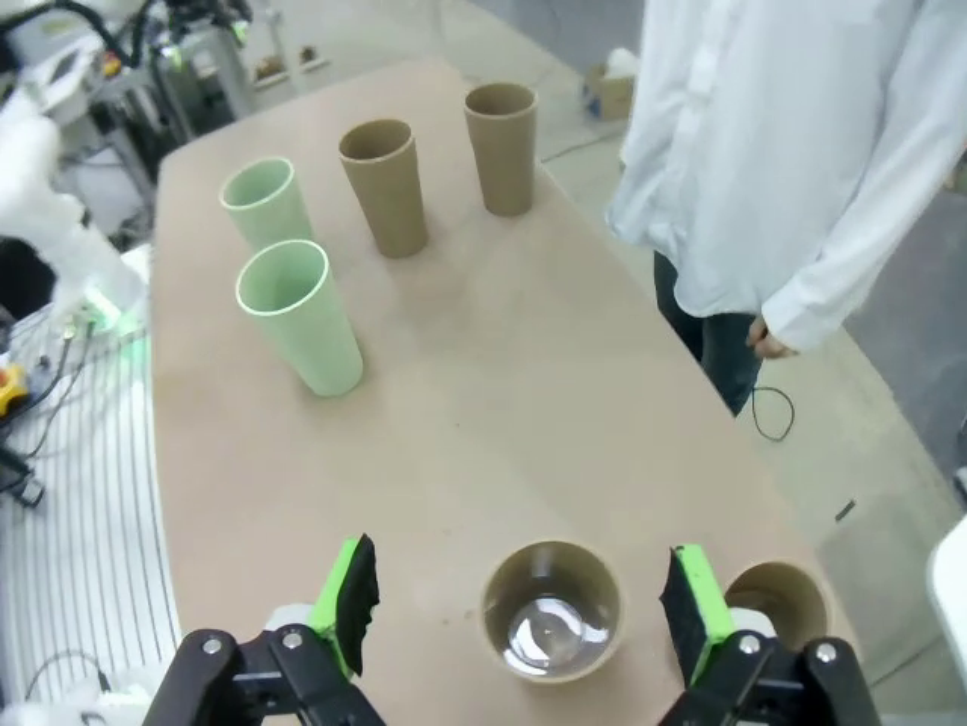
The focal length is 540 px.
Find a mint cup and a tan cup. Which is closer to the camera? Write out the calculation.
Mint cup: pixel (296, 268), depth ~ 49.3 cm
Tan cup: pixel (780, 590), depth ~ 30.8 cm
Depths: 30.8 < 49.3
Closer: tan cup
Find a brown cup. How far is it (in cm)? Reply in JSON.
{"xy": [390, 210], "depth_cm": 59.0}
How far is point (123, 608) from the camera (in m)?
0.58
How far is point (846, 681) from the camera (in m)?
0.07
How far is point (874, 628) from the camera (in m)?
1.07
